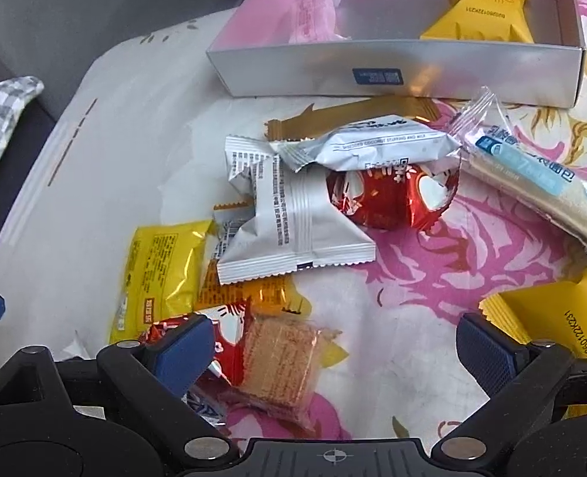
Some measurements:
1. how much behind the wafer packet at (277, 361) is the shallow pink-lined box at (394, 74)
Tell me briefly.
Around 5.5 cm deeper.
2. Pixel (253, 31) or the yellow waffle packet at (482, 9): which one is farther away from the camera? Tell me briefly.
I think pixel (253, 31).
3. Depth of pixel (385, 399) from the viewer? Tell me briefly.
It's 18.5 cm away.
